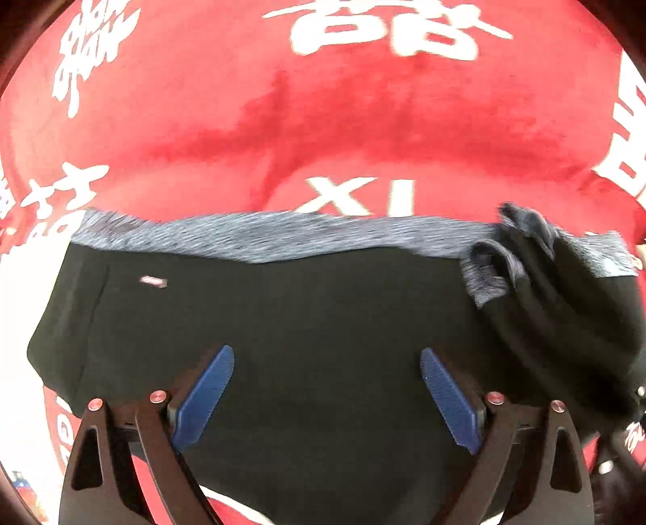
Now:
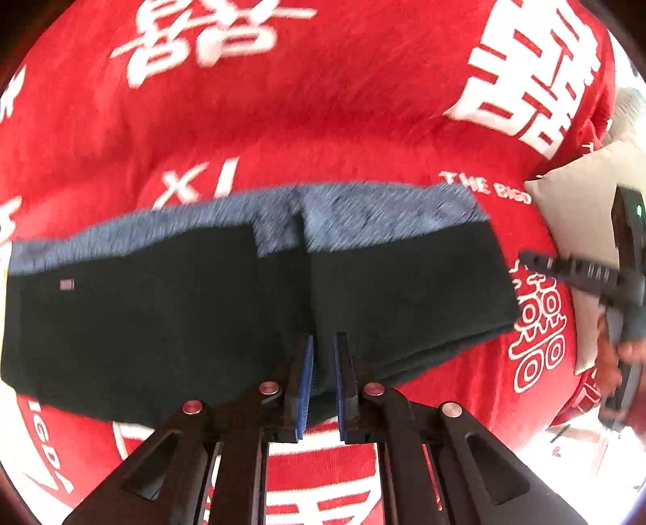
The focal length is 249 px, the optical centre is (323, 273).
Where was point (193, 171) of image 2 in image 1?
[357, 179]
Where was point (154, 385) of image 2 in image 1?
[274, 453]
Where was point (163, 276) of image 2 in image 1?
[328, 305]
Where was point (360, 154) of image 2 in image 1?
[530, 200]
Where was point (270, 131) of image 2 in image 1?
[448, 155]
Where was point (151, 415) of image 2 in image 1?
[254, 488]
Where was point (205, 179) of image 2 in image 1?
[374, 193]
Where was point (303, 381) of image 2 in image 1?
on the gripper
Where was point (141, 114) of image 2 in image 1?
[302, 90]
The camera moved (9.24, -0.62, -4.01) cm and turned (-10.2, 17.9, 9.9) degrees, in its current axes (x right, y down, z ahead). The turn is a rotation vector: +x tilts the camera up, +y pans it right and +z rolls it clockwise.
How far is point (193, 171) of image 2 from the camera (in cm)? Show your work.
Match in image 1: (357, 179)
Lens distortion: too large to triangulate
Depth by eye ≈ 23.2 cm
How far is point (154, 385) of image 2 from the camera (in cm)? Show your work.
Match in image 1: (274, 453)
Lens distortion: too large to triangulate
Depth by eye ≈ 15.4 cm
